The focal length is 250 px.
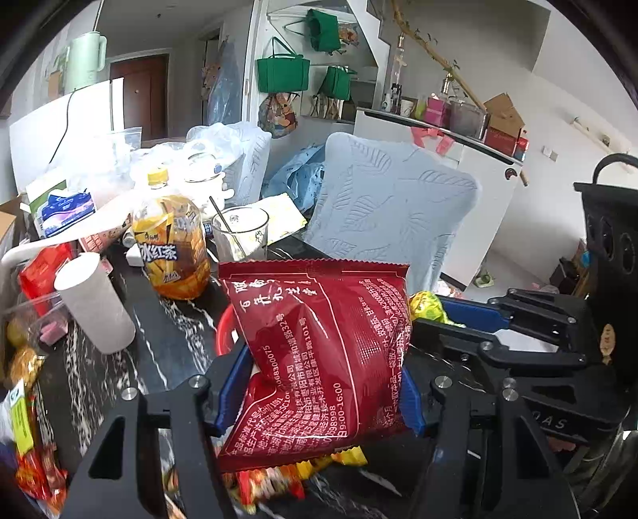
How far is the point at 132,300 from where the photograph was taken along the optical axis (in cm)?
32.4

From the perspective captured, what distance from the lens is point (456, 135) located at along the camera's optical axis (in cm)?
111.9

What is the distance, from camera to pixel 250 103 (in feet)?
5.03

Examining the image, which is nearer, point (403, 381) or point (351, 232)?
point (403, 381)

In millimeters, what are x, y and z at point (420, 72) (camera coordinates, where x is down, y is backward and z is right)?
(-1531, -1315, 795)

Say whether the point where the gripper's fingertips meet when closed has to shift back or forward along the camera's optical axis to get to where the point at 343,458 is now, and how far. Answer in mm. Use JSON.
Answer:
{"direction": "forward", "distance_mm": 51}

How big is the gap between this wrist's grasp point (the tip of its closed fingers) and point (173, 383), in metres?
0.23

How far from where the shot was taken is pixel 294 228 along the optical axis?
1.589 ft

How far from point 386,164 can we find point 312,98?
193.9 cm

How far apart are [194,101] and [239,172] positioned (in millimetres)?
2681

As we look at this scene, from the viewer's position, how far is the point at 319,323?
0.311ft

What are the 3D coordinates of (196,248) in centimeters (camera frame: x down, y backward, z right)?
(-3.1, -31.4, -17.1)

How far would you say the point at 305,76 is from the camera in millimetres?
1541

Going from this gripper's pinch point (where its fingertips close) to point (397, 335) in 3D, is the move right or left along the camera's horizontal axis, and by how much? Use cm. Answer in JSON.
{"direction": "right", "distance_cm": 3.5}

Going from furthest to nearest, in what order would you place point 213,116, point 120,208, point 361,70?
point 361,70 → point 213,116 → point 120,208

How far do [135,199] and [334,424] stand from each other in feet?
1.73

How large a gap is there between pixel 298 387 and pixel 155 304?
348mm

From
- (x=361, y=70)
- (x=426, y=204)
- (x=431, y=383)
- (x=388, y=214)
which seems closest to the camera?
(x=431, y=383)

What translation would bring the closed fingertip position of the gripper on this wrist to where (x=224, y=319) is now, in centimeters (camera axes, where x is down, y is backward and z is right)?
(2.1, -12.9, -10.5)

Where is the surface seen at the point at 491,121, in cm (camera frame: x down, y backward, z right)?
(-83.2, -91.8, 97.1)

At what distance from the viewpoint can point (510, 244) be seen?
6.296ft

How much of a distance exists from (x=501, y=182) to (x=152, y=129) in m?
4.11

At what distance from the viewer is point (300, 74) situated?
1.50 meters

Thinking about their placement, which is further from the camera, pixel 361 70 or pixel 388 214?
pixel 361 70

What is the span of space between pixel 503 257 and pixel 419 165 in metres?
2.26

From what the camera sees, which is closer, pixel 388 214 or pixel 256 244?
pixel 256 244

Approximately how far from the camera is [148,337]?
0.28 meters
